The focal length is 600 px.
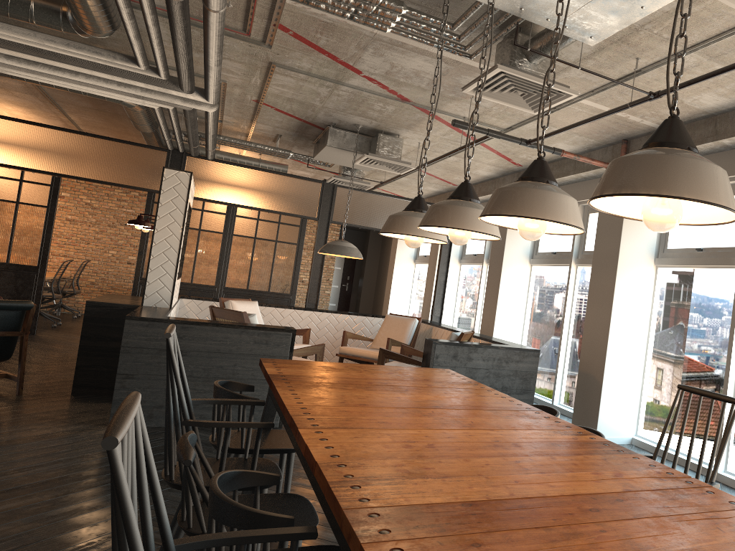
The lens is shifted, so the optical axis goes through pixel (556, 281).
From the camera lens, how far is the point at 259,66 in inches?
212

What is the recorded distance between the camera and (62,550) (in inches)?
100

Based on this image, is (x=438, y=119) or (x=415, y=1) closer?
(x=415, y=1)

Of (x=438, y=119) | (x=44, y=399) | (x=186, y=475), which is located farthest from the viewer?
(x=438, y=119)

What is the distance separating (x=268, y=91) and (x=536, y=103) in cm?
343

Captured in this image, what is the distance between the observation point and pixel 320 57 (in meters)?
4.97

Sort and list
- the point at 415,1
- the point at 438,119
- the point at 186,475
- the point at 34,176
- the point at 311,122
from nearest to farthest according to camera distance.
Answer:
the point at 186,475 → the point at 415,1 → the point at 438,119 → the point at 311,122 → the point at 34,176

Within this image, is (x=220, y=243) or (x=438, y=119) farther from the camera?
(x=220, y=243)

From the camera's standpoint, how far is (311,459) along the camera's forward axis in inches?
67.3

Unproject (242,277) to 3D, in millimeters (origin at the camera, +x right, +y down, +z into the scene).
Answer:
(-4983, -67, 9455)

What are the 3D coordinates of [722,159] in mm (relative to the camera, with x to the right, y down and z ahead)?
(1494, -1103, 5401)

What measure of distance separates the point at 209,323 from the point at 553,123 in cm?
353

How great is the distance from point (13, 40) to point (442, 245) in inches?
240

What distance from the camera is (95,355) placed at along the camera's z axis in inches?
208

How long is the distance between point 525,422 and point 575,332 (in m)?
4.90

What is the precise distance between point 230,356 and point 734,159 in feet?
14.8

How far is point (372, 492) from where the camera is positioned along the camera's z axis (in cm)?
146

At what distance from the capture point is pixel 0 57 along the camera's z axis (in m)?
4.84

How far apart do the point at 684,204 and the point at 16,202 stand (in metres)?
10.0

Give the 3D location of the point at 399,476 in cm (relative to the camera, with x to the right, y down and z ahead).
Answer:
(-42, 53, 161)

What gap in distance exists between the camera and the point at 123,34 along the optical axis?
16.5 feet

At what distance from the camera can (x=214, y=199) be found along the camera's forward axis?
8.33m

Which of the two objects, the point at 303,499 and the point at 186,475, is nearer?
the point at 186,475
